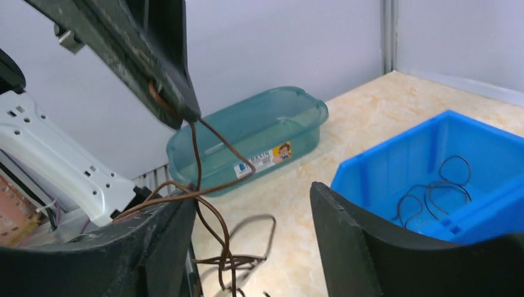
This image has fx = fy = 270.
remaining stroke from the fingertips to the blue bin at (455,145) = 19.4 cm.
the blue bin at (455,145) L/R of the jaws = Right.
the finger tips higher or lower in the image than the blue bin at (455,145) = Lower.
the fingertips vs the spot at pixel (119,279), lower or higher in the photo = Higher.
